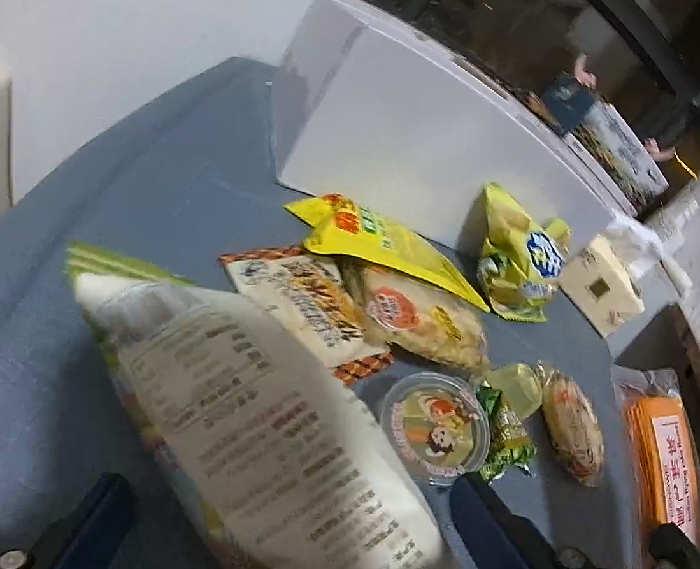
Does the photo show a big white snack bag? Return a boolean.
True
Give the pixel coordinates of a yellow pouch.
(379, 241)
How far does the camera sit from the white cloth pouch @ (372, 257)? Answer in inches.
The camera can't see the white cloth pouch from here.
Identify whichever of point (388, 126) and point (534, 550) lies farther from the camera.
Point (388, 126)
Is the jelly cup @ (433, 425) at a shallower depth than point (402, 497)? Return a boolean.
False
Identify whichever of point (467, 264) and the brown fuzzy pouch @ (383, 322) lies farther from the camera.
The camera can't see the brown fuzzy pouch from here.
